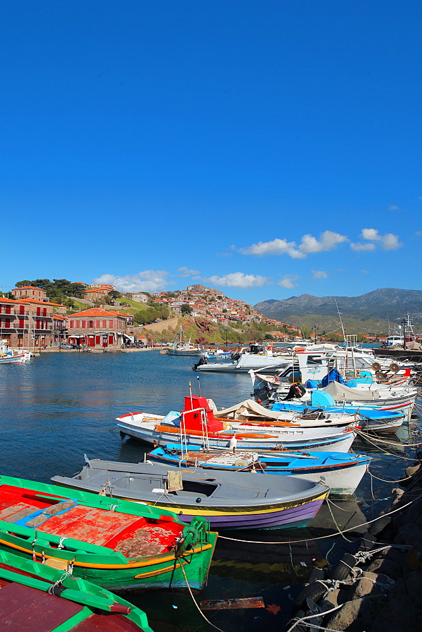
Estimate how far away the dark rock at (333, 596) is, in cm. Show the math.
Edges: (335, 588), (335, 607)
Physical size ≈ 31.5 cm
Size in pixels = 607 − 588 = 19 px
Focal length ≈ 410 px
Depth = focal length × physical size / size in pixels = 410 × 31.5 / 19 = 679.7 cm
